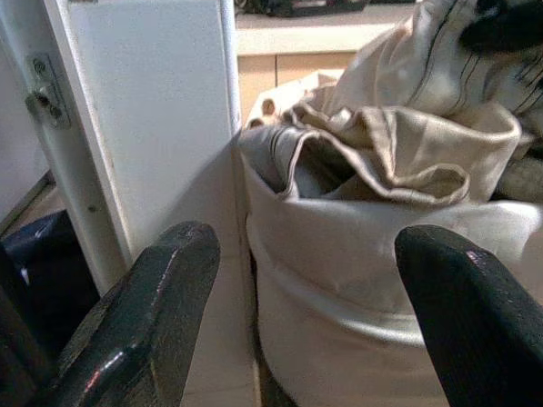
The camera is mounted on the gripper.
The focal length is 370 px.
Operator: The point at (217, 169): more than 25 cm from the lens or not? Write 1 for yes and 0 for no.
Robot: 1
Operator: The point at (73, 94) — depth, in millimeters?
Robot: 292 mm
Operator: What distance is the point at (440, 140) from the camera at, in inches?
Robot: 9 in
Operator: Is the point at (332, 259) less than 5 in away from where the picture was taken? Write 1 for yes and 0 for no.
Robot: 0
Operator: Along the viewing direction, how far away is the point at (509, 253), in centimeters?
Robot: 23 cm
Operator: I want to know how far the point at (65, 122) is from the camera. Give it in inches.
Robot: 12 in
